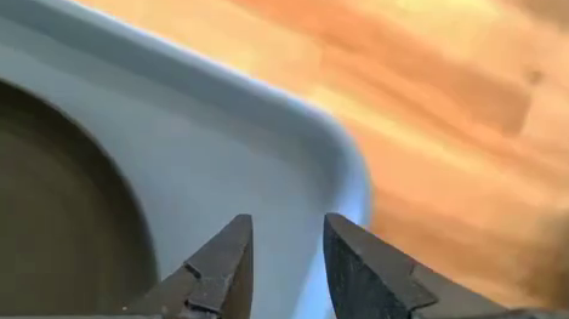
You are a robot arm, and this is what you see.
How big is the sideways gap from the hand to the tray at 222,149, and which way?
It's 1.3 in left.
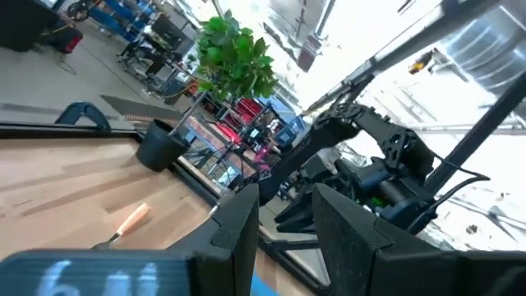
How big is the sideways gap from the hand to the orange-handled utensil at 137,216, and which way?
It's 9.2 in left.
